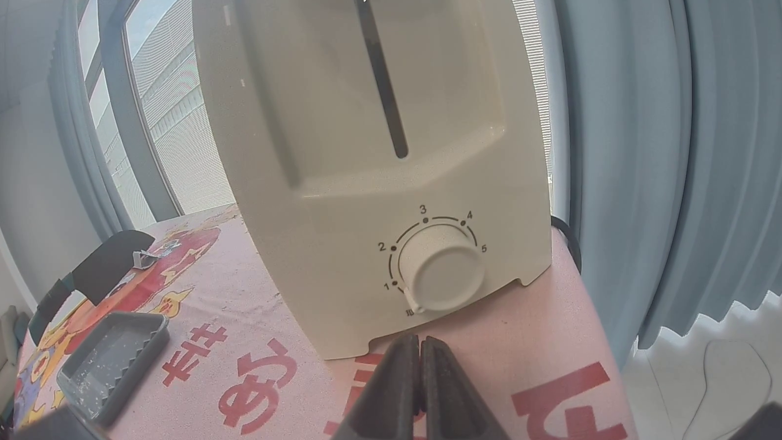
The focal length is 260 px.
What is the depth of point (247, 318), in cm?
14.5
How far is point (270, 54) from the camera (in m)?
0.07
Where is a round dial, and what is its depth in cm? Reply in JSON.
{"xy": [440, 264], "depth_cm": 8.5}
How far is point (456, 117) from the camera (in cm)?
8.7
